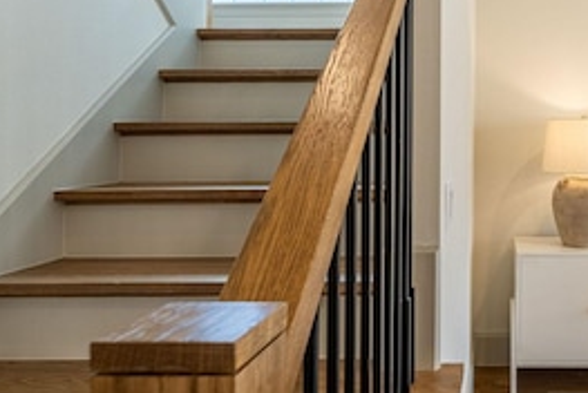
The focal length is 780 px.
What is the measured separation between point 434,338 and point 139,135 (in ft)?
4.16

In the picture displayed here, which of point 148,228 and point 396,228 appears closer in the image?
point 396,228

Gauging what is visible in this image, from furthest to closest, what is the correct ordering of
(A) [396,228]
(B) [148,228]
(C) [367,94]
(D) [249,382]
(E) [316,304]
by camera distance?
(B) [148,228]
(A) [396,228]
(C) [367,94]
(E) [316,304]
(D) [249,382]

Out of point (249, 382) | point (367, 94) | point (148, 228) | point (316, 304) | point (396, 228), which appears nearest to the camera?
point (249, 382)

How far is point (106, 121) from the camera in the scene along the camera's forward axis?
2.47 m

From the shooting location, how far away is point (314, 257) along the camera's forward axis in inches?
29.2

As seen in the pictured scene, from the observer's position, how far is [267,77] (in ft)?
8.58

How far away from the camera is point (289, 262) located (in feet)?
2.40

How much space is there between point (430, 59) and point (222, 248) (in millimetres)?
807

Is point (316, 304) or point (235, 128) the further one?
point (235, 128)

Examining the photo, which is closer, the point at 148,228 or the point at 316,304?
the point at 316,304

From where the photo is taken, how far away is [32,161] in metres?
2.15

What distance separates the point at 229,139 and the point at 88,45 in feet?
1.54

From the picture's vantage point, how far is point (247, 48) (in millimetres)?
3053

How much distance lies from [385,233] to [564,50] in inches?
112

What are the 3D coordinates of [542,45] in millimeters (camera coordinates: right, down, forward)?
(1240, -760, 3755)

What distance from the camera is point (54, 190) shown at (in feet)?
7.24

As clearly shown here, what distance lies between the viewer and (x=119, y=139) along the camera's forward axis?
2.53 metres

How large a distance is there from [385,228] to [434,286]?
13.9 inches

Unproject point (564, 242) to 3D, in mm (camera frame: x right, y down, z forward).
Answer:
(1233, 214, 3422)

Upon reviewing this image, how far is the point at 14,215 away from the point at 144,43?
0.89m

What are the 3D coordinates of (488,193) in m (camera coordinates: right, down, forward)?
(0.97, -0.02, 3.82)

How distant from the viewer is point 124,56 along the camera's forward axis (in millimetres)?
2597
